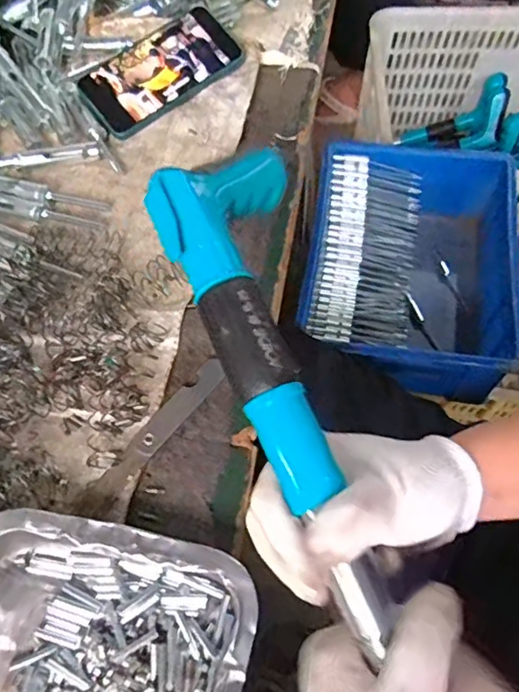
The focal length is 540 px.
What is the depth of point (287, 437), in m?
0.258
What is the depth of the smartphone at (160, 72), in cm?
54.3
